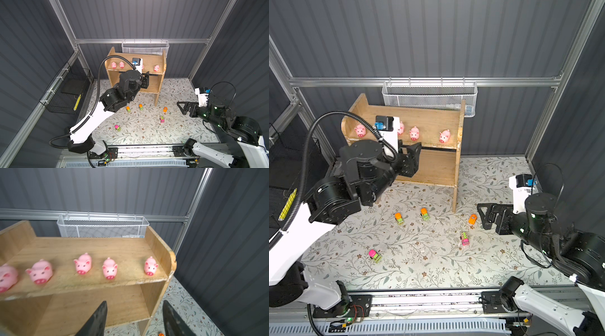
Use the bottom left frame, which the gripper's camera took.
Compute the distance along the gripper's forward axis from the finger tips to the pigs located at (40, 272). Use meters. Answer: 0.084 m.
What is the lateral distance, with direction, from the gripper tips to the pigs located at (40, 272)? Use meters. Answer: Left by 0.176 m.
